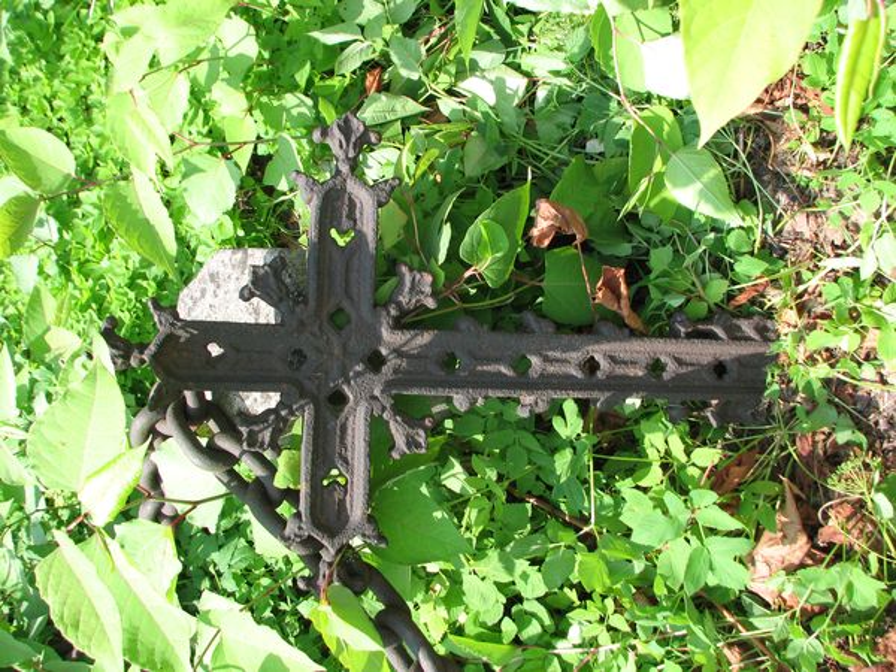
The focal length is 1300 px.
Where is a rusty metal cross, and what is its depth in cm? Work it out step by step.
Position in the image: (393, 357)
Edges: (156, 339), (760, 371)
Apparent size = √((760 − 156)² + (371 − 339)²) = 605 px
True size ≈ 53.8 cm
Distance = focal length × true size ÷ apparent size = 1300 × 53.8 ÷ 605 = 115.6 cm
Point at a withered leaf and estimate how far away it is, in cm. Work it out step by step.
Position in the image: (778, 548)
Edges: (760, 596), (792, 486)
Apparent size = √((792 − 760)² + (596 − 486)²) = 115 px
True size ≈ 10.8 cm
Distance = focal length × true size ÷ apparent size = 1300 × 10.8 ÷ 115 = 122.1 cm
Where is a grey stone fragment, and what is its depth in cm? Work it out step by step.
Position in the image: (233, 308)
Edges: (236, 250), (236, 411)
Apparent size = 411 − 250 = 161 px
True size ≈ 17.2 cm
Distance = focal length × true size ÷ apparent size = 1300 × 17.2 ÷ 161 = 138.9 cm
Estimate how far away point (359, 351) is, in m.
1.160
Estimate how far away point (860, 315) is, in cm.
117.7
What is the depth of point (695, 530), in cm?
123.2
